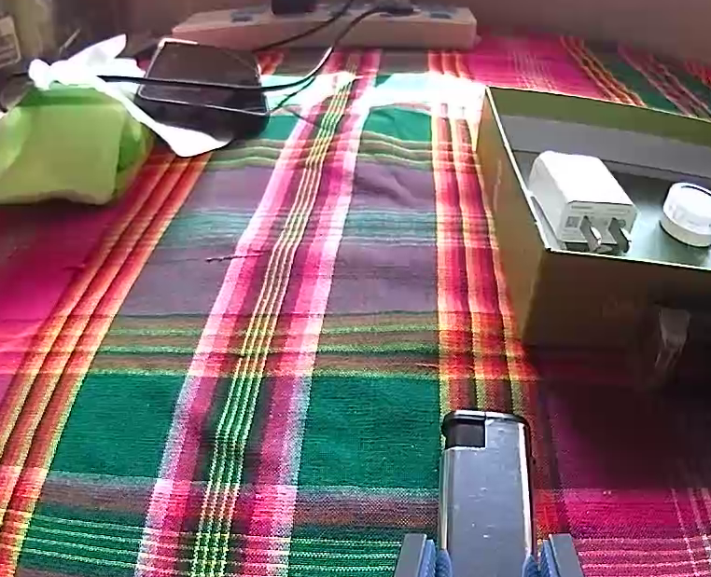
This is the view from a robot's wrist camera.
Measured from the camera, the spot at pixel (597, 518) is 12.5 centimeters away.
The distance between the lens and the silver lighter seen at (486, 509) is 11.6 centimeters.
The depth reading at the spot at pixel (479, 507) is 11.7 centimeters.
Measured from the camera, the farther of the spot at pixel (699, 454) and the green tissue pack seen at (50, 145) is the green tissue pack seen at (50, 145).
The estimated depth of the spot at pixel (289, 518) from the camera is 13.2 centimeters.
